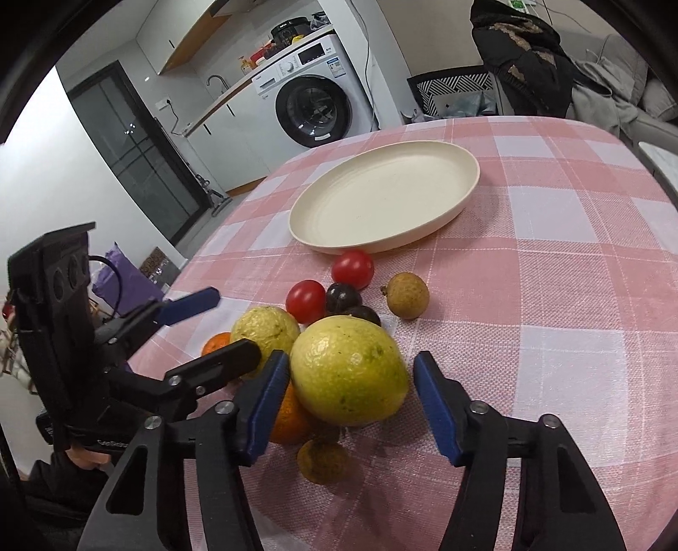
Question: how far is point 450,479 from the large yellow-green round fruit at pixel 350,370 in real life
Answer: Approx. 7.5 cm

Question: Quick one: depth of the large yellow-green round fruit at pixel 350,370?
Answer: Approx. 9.9 cm

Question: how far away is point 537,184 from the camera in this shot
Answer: Approx. 19.0 cm

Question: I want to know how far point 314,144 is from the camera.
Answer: Approx. 141.3 cm

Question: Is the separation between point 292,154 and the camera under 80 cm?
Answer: Nope

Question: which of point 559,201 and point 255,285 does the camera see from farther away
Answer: Point 255,285

